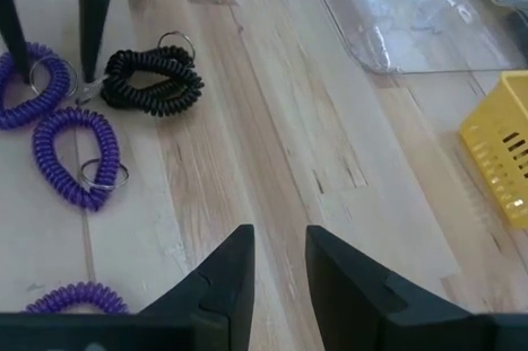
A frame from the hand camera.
How far off is the black coil @ (165, 98) from whoever took this picture?
1. 0.10 metres
2. 0.45 metres
3. 0.05 metres
4. 0.22 metres
=> 4
the black coil @ (165, 98) how wide
1. 0.03 metres
2. 0.06 metres
=> 2
